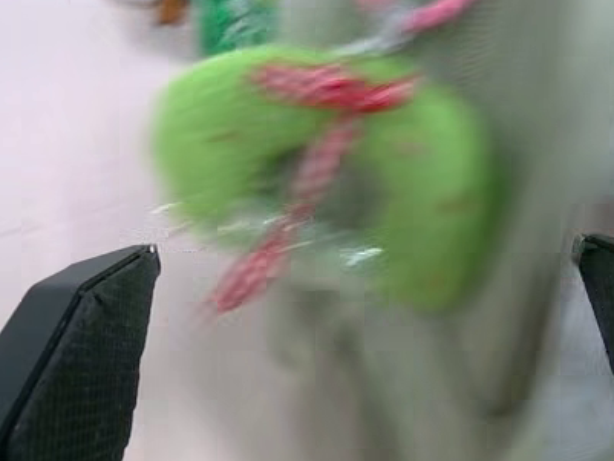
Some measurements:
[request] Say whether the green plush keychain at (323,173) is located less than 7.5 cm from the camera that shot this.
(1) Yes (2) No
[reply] 2
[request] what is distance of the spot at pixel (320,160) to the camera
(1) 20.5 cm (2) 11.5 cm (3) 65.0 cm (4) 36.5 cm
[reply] 2
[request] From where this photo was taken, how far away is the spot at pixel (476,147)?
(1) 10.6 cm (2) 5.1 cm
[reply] 1
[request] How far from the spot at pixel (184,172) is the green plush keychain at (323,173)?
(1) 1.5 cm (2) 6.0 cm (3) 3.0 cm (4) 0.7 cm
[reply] 3
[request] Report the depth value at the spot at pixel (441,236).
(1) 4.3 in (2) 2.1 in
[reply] 1
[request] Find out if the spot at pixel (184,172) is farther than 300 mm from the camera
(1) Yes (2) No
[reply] 2
